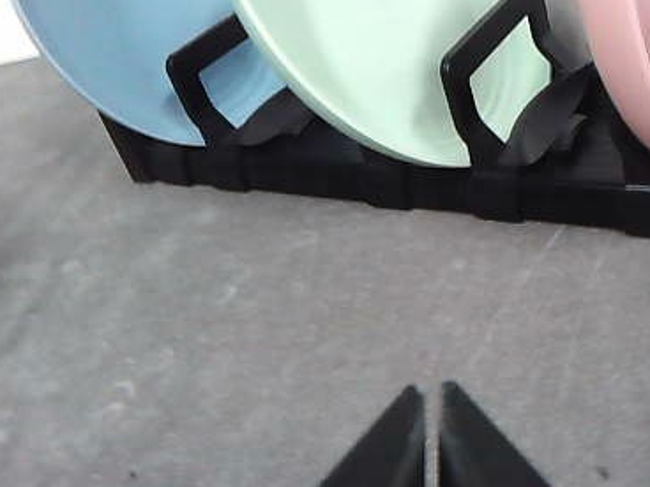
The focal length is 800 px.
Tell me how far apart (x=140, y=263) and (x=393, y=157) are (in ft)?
0.468

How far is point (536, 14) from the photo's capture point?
1.320ft

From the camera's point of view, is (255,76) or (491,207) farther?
(255,76)

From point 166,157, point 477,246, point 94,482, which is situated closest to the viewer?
point 94,482

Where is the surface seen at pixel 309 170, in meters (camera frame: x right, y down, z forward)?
(-0.008, -0.038, 0.420)

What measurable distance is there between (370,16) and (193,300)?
0.164 metres

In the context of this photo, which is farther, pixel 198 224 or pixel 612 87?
pixel 198 224

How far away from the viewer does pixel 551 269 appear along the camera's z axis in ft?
1.067

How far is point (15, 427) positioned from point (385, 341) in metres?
0.154

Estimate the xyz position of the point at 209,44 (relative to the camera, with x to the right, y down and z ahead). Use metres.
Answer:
(-0.064, -0.111, 0.455)

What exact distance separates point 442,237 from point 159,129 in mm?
176

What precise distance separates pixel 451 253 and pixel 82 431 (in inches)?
6.57

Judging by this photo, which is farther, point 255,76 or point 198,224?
point 255,76

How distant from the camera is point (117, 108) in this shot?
43.6 centimetres

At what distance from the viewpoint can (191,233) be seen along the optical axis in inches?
17.21

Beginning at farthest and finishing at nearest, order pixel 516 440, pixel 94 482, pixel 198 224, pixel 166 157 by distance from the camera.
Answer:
pixel 166 157
pixel 198 224
pixel 94 482
pixel 516 440

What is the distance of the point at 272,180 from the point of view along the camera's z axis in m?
0.443

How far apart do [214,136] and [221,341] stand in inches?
5.70

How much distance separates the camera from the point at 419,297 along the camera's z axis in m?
0.336

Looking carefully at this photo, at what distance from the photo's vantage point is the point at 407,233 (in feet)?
1.242

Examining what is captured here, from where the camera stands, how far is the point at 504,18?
37.6 cm

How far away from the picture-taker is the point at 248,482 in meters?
0.282

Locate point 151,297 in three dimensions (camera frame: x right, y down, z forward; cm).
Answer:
(-8.2, 2.6, 39.7)
